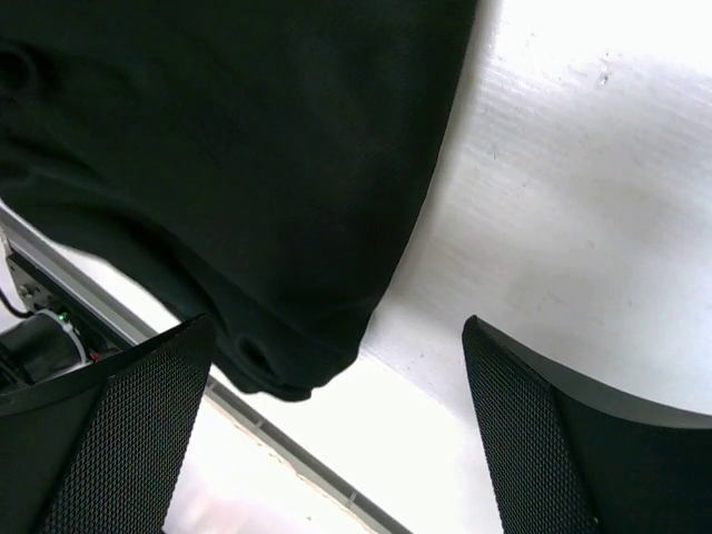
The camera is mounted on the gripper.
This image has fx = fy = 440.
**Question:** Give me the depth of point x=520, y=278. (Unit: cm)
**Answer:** I'd estimate 16.4 centimeters.

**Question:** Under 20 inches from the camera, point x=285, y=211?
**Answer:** Yes

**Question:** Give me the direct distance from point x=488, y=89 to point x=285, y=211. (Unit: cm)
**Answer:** Around 9.4 centimeters, point to point.

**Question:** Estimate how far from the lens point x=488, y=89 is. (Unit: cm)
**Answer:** 13.7 centimeters, roughly.

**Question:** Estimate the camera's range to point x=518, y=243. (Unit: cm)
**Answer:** Close to 15.7 centimeters.

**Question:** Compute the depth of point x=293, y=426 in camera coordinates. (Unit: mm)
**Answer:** Maybe 315 millimeters.

